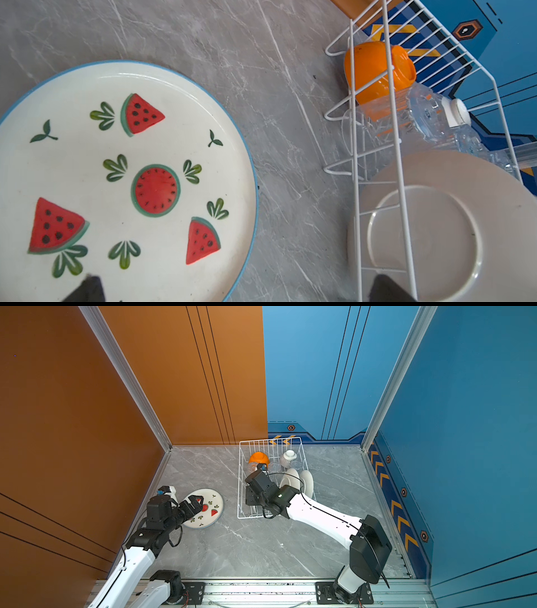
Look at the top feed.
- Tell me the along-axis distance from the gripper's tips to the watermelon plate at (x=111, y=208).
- Roughly 0.101 metres ahead of the tips.
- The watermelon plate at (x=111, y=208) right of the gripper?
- no
